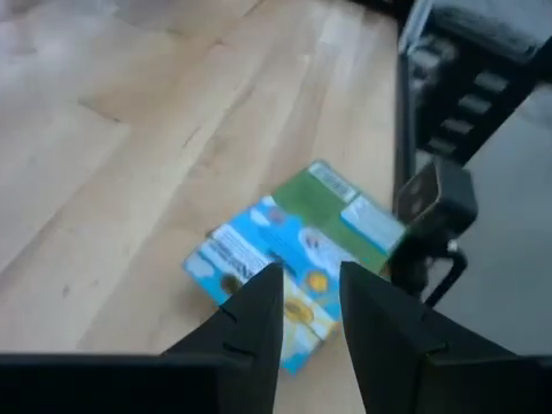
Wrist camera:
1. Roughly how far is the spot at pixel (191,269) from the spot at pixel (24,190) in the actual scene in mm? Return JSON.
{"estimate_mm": 107}
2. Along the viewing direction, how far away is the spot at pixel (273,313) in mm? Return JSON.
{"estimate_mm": 74}
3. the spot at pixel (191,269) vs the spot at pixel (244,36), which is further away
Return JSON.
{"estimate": "spot at pixel (244,36)"}
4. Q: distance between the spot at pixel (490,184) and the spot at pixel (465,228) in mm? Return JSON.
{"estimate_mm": 2008}
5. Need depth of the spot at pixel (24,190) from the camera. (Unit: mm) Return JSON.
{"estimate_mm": 199}
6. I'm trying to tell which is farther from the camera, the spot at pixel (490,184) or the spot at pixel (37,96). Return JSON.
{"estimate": "spot at pixel (490,184)"}
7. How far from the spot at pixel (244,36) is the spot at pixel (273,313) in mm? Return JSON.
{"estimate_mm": 372}
